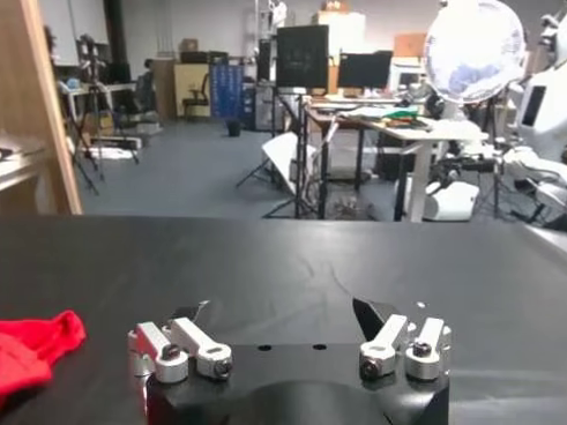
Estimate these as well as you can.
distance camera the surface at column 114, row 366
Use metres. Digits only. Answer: 0.331
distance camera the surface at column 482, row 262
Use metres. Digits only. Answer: 0.532
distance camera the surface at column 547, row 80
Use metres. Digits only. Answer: 1.600
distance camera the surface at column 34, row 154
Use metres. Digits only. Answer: 1.123
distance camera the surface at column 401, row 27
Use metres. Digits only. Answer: 6.512
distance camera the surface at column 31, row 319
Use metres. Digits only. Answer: 0.390
